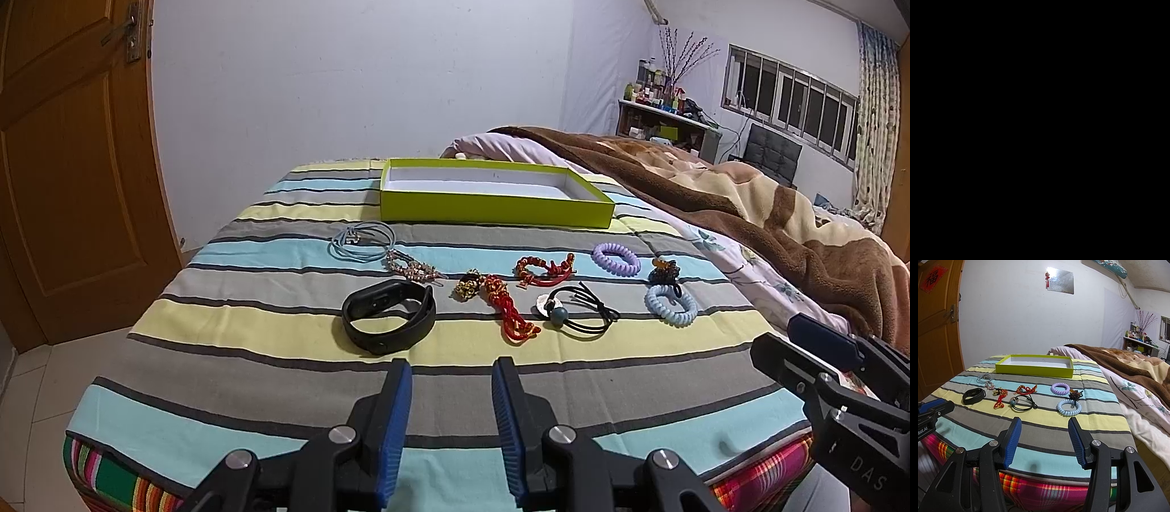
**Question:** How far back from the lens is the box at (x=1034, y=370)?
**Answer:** Estimated at 39.4 centimeters.

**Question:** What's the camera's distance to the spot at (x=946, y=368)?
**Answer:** The depth is 92.7 centimeters.

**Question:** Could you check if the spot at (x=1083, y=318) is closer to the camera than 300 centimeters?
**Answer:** yep

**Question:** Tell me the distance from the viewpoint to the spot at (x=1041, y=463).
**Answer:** About 14.1 centimeters from the camera.

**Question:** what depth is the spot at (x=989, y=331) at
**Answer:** It's roughly 120.0 centimeters from the lens.

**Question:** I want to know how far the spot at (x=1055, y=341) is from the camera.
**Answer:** Looks like 153.6 centimeters.

